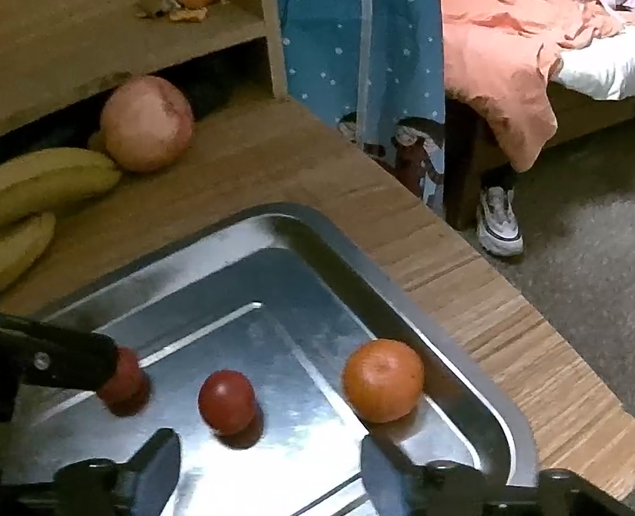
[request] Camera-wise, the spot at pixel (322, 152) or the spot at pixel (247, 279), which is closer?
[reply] the spot at pixel (247, 279)
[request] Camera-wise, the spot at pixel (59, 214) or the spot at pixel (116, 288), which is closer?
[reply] the spot at pixel (116, 288)
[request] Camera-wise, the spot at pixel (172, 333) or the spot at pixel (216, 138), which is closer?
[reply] the spot at pixel (172, 333)
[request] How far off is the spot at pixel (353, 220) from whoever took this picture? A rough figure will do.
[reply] ~294mm
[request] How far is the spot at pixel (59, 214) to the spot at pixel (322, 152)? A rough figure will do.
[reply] ~179mm
